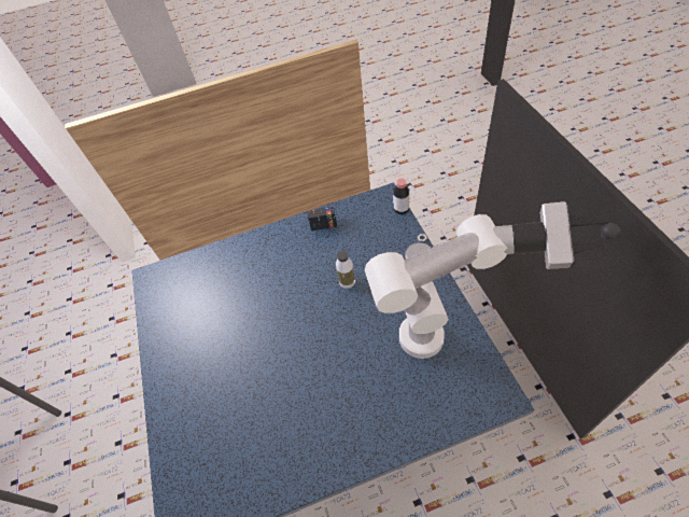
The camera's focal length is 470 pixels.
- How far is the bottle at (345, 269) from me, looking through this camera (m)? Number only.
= 1.29
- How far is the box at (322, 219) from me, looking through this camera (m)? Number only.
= 1.47
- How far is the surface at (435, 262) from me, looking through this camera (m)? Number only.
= 1.01
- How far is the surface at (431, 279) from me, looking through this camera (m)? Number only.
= 1.02
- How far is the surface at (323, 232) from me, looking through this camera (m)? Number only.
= 1.50
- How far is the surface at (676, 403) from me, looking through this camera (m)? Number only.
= 1.74
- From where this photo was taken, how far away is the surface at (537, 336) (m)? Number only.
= 1.75
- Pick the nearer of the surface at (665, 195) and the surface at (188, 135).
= surface at (188, 135)
